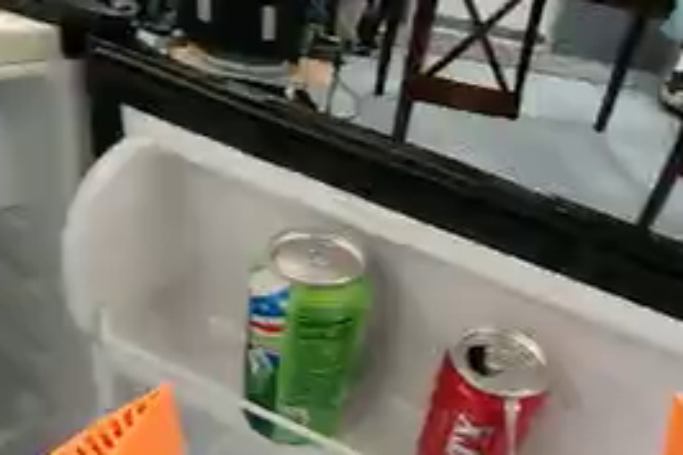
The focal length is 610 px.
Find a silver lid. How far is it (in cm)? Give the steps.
Location: (499, 361)
Edges: (453, 363), (545, 363)
Apparent size = 545 - 453 = 92 px
True size ≈ 4.9 cm
Distance = focal length × true size / apparent size = 610 × 4.9 / 92 = 32.5 cm
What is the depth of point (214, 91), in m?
0.345
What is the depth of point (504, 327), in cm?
33.6
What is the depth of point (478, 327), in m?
0.336
